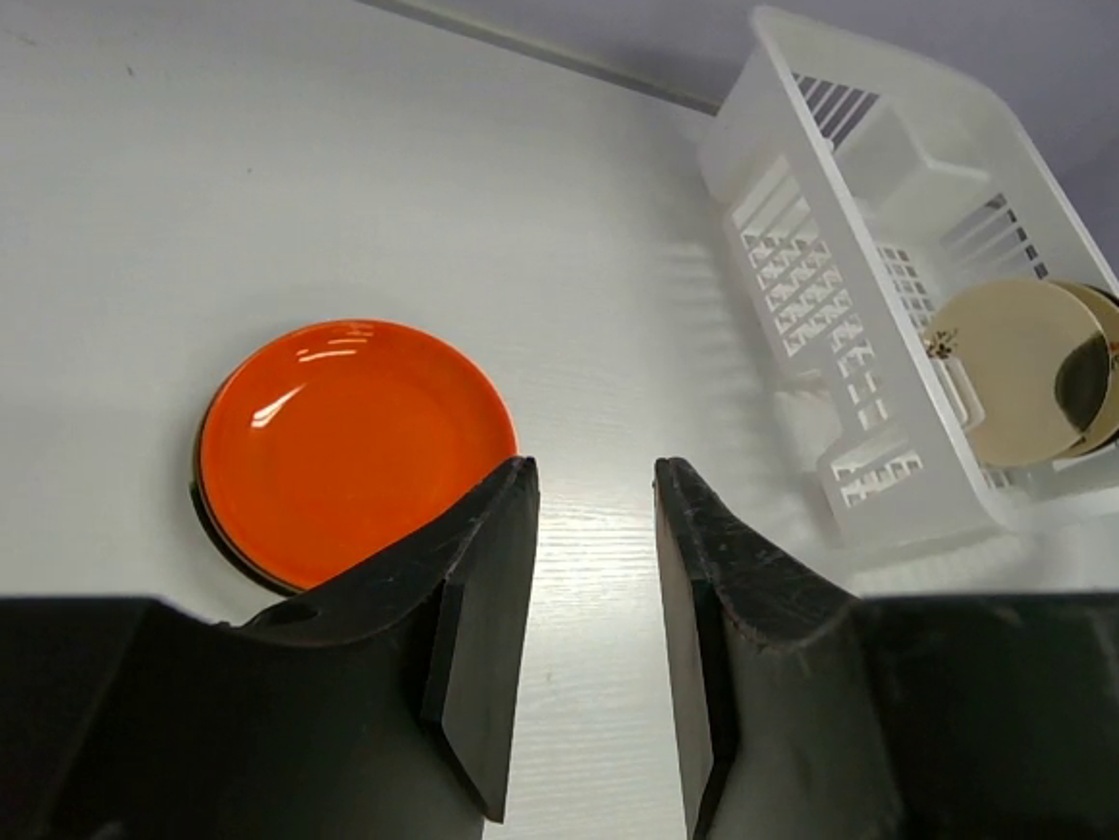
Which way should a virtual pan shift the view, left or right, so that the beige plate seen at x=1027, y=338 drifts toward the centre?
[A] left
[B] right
B

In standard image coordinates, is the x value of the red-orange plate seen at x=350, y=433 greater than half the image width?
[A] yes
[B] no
B

